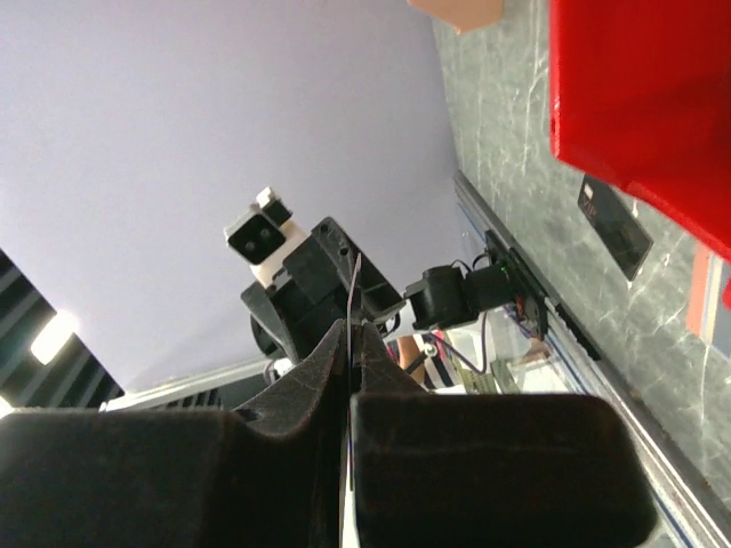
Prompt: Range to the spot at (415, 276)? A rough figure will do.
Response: 981 mm

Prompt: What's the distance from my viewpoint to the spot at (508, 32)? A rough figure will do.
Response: 417 mm

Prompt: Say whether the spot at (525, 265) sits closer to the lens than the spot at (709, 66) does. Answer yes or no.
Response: No

